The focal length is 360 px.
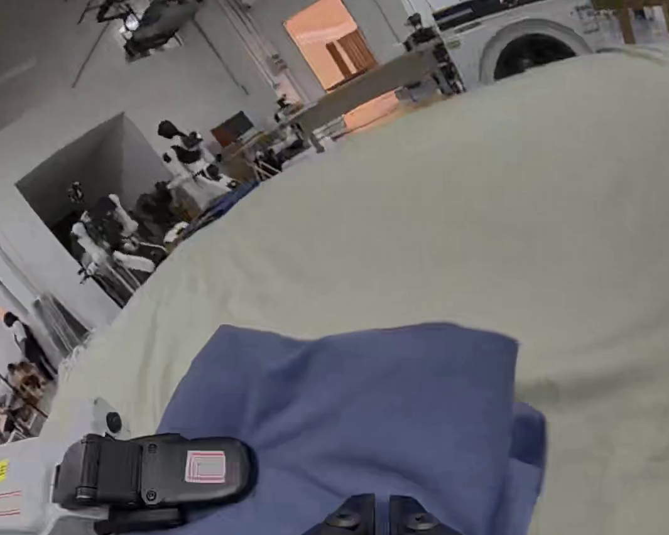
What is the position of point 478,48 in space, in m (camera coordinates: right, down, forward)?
(0.492, -0.846, 1.124)

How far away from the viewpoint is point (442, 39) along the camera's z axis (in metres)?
1.150

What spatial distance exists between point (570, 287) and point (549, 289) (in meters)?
0.013

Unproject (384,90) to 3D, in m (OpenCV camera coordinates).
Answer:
(0.197, -0.792, 1.478)

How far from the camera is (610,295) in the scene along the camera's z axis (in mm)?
161

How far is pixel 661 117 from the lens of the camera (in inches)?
10.92

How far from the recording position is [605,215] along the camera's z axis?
0.211 metres

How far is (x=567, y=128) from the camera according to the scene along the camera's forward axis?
362mm

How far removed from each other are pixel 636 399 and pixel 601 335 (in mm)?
40

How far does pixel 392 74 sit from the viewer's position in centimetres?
140.6

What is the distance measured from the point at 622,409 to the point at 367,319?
186 mm

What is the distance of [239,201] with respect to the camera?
1.212 meters

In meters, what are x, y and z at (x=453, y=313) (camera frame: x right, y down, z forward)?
(0.078, 0.029, 0.222)

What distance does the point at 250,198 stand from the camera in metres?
1.112

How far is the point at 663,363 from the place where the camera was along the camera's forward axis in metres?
0.116

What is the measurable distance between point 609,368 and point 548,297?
0.063 meters

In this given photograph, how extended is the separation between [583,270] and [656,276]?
0.157ft
